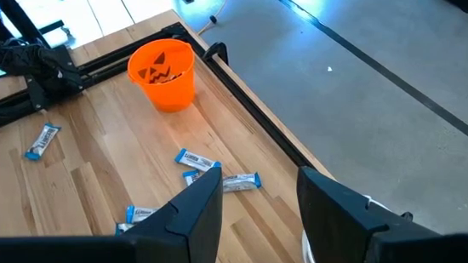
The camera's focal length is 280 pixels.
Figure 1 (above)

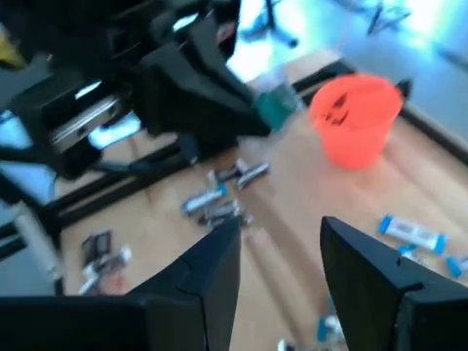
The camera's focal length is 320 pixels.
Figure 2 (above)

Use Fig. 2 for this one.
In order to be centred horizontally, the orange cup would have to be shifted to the left.
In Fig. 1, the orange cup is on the left.
